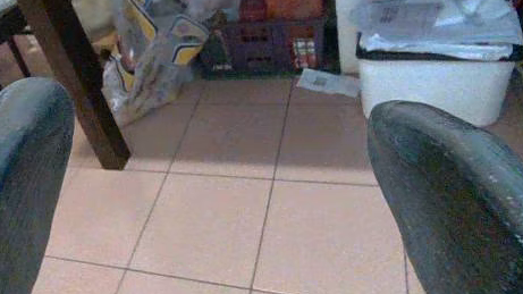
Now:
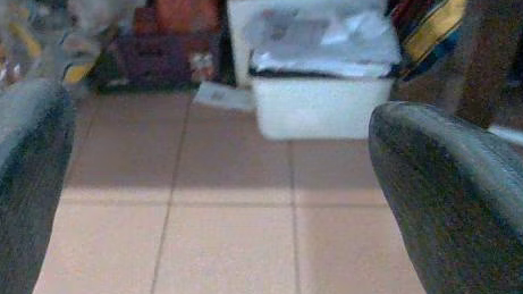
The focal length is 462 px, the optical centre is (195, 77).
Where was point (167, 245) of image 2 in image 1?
[272, 217]
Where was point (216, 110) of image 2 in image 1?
[318, 95]
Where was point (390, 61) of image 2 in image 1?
[512, 43]
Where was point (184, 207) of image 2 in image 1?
[288, 183]
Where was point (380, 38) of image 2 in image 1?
[501, 20]
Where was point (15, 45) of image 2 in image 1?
[130, 30]
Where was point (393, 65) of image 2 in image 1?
[514, 47]
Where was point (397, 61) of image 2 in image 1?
[519, 44]
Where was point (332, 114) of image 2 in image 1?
[444, 98]
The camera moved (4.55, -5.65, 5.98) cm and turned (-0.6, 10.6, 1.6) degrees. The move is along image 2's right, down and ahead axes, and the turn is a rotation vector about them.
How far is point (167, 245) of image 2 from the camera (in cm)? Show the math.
Same point in image 1: (272, 217)
Lens distortion: small
With the camera's turn undone = (272, 217) rotated by (0.6, -10.6, -1.6) degrees = (189, 209)
Parallax in y = 209 - 245 = -36 px
Pixels from centre = 209 - 77 = 132 px
Depth = (focal length * move down - pixels from centre * move ahead) / parallax = (462 * (-5.65) - 132 * 5.98) / (-36) = (-2610.3 - 789.36) / (-36) = -3399.66 / (-36) = 94.4 cm
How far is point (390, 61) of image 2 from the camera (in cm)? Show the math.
Same point in image 1: (512, 43)
Lens distortion: small
With the camera's turn undone = (512, 43) rotated by (0.6, -10.6, -1.6) degrees = (399, 35)
Parallax in y = 35 - 61 = -26 px
Pixels from centre = 35 - 77 = -42 px
Depth = (focal length * move down - pixels from centre * move ahead) / parallax = (462 * (-5.65) - (-42) * 5.98) / (-26) = (-2610.3 - (-251.16)) / (-26) = -2359.14 / (-26) = 90.7 cm
